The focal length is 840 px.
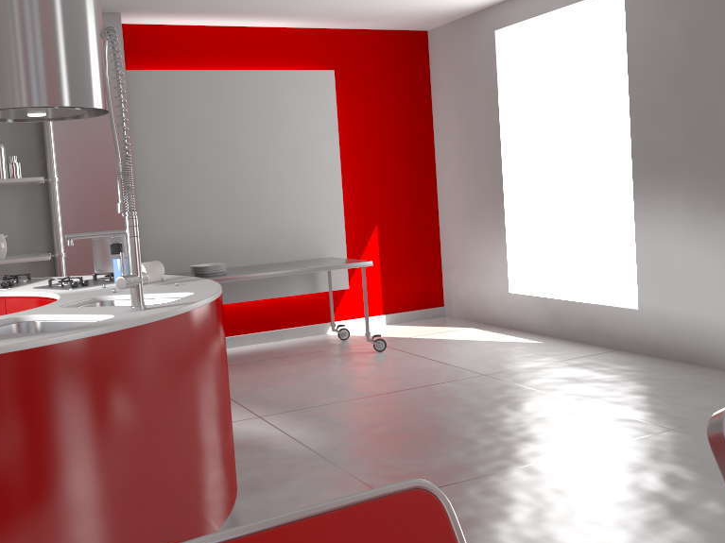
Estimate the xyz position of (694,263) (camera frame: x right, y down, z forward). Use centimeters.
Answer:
(201, -5, 514)

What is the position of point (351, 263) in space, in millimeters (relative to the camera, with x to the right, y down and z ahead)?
(-84, -56, 6112)

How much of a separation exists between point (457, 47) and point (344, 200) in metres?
1.62

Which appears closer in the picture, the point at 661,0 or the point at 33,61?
the point at 33,61

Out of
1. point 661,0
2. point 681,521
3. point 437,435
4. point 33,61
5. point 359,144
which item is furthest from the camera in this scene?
point 359,144

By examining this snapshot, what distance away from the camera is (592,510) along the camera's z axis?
308 cm

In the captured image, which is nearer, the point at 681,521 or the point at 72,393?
the point at 72,393

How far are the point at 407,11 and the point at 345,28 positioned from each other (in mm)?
719

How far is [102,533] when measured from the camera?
2.34m

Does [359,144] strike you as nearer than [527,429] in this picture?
No

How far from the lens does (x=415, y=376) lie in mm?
5393

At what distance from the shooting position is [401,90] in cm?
742

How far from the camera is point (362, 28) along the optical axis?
7.20m

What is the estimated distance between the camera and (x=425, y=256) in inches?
301

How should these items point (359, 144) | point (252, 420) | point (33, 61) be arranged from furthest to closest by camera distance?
point (359, 144), point (252, 420), point (33, 61)

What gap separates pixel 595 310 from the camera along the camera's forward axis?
5.96m

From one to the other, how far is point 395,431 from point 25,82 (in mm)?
2364

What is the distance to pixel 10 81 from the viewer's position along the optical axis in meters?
3.42

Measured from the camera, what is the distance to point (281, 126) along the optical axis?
6.61m

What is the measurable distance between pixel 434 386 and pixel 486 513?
1.98 metres

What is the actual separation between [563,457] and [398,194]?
411 cm

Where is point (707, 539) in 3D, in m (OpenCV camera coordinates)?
(1.12, 0.87, 2.79)

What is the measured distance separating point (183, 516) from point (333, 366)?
323 cm
